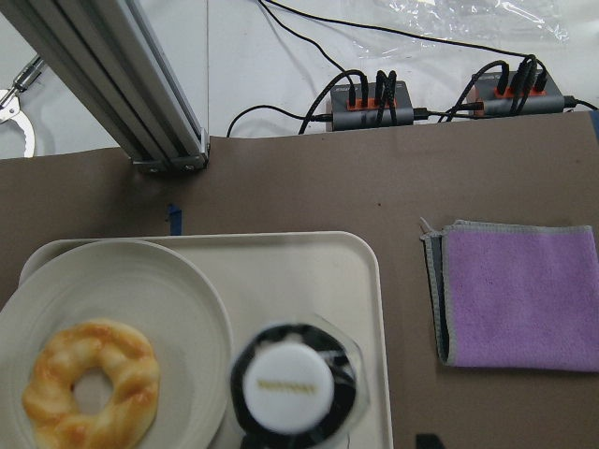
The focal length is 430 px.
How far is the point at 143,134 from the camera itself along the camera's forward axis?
344mm

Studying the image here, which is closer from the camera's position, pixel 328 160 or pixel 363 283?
pixel 363 283

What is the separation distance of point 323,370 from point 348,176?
0.754 feet

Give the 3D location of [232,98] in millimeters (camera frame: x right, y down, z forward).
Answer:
(-87, -160, 555)

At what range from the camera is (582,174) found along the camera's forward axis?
1.293 feet

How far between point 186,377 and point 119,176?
197 mm

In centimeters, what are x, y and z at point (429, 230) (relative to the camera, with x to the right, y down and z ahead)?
(11.4, 0.7, 38.3)

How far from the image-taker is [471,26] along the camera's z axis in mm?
576

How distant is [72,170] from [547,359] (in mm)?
443

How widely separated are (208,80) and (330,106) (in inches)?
6.65

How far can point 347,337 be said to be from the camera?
354 millimetres

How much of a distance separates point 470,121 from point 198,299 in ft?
0.987

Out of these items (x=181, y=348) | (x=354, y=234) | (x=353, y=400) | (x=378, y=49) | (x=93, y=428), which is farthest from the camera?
(x=378, y=49)

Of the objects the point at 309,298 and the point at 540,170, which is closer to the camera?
the point at 309,298

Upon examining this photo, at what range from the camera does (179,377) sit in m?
0.345

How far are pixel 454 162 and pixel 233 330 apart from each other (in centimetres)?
25.0

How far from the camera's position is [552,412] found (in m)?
0.334

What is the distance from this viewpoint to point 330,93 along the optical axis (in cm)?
52.4

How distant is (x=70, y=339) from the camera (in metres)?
0.332

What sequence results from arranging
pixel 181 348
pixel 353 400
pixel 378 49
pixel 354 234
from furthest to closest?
pixel 378 49 > pixel 354 234 > pixel 181 348 > pixel 353 400

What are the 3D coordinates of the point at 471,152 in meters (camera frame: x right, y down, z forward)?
(0.160, -0.066, 0.405)

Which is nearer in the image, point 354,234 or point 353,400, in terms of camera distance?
point 353,400

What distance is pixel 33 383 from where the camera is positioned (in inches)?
12.79
